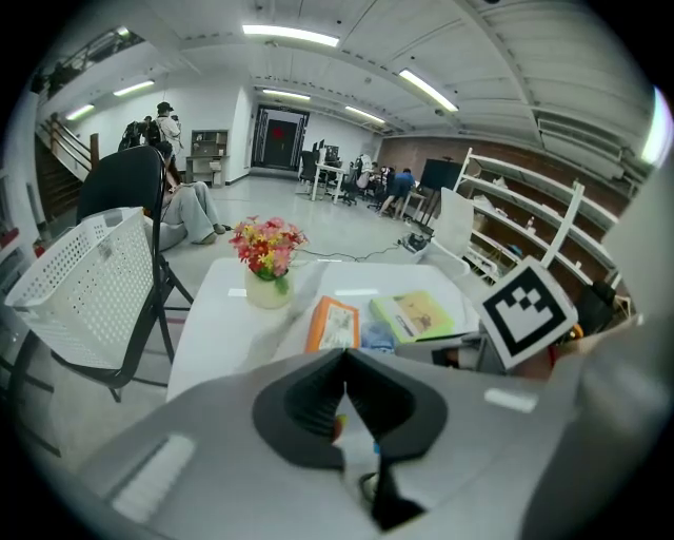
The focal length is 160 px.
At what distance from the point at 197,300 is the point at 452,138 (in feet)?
16.967

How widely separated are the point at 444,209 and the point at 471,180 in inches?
102.06

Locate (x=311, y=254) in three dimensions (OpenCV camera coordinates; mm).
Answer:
(-281, -133, 1416)

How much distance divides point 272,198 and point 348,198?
70.96 inches

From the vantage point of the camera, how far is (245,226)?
0.268 metres

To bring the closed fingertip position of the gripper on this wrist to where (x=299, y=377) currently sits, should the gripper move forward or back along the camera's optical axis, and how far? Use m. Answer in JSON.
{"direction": "back", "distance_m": 0.039}

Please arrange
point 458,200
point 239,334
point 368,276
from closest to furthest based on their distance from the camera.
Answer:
point 239,334 → point 368,276 → point 458,200

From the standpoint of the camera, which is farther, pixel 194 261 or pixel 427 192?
pixel 427 192

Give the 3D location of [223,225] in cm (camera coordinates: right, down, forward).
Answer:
(-122.8, -45.9, 139.1)

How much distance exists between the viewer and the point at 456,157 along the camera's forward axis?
2817mm

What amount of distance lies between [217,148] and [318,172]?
2.391 metres

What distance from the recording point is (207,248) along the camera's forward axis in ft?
3.576

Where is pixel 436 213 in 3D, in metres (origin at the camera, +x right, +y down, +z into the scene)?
(2.283, -1.355, 3.410)

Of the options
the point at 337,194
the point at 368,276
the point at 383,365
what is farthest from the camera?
the point at 337,194

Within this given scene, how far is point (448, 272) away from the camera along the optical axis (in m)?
0.798

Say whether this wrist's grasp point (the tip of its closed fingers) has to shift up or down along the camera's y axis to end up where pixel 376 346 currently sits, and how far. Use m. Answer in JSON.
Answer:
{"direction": "down", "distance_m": 0.090}

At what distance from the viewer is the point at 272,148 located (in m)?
4.497

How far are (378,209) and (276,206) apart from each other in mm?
2604

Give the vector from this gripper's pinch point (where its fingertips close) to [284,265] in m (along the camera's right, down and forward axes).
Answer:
(-0.104, -0.060, 0.148)

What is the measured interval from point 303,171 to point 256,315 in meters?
3.484

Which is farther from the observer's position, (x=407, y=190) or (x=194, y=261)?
(x=407, y=190)

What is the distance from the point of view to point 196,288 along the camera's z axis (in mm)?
774

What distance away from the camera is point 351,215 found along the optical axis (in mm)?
2844

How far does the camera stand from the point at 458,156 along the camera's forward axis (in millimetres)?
2768

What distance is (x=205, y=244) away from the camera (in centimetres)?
112.3

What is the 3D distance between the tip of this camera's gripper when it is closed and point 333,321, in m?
0.167

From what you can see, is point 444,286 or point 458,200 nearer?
point 444,286
